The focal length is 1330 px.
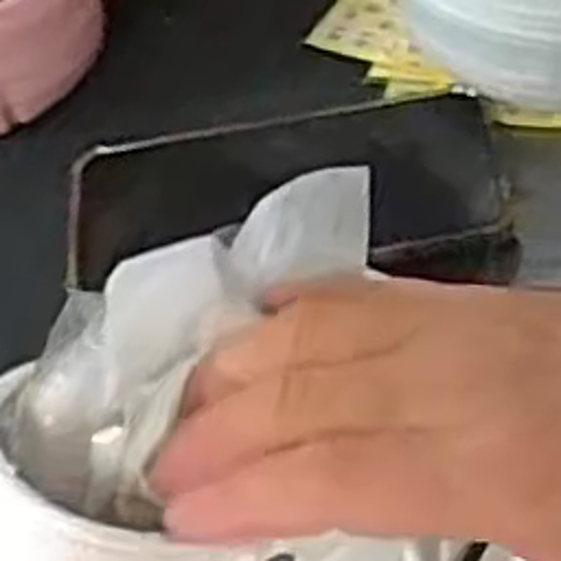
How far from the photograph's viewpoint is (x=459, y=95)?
51.5 cm

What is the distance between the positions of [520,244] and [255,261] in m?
0.145

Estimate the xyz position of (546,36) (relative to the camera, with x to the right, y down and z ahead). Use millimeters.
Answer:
(93, -85, 457)

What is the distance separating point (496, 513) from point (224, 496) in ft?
0.196

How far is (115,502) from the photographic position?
1.045 ft

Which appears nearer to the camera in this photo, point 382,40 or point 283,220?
point 283,220

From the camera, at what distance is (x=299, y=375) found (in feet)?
1.008

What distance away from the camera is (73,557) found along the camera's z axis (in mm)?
298

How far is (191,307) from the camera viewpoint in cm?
33.6

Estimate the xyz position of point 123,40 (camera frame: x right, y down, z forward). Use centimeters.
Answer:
(-6.5, -9.9, 55.7)

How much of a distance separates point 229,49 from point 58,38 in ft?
0.241

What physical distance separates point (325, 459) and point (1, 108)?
0.968 ft

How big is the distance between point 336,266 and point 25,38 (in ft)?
0.707

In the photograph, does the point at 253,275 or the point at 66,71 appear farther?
the point at 66,71

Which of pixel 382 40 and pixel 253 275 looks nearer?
pixel 253 275

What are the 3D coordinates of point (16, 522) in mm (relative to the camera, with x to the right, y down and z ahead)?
(-57, 53, 299)

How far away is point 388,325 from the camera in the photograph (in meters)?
0.309

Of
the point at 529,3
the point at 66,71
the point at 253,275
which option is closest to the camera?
the point at 253,275

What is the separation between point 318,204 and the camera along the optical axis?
14.34 inches

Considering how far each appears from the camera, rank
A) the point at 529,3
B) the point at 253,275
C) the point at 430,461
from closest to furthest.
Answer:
the point at 430,461, the point at 253,275, the point at 529,3

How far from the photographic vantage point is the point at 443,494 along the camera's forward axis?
0.284 metres

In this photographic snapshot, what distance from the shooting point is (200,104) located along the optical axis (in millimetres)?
550

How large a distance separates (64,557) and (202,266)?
3.19 inches
